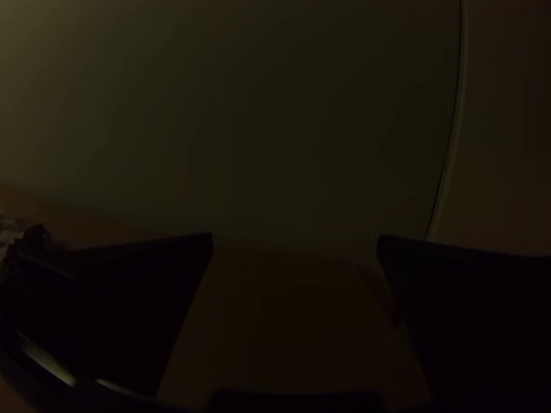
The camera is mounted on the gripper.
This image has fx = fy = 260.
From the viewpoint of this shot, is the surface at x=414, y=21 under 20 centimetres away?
No.
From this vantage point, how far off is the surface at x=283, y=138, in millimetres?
~581 millimetres.
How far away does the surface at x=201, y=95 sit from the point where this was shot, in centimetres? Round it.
~54 centimetres.
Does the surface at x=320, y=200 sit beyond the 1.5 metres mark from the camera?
No.
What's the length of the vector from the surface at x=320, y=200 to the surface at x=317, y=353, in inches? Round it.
~15 inches.
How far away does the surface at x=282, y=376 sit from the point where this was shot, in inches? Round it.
~11 inches.
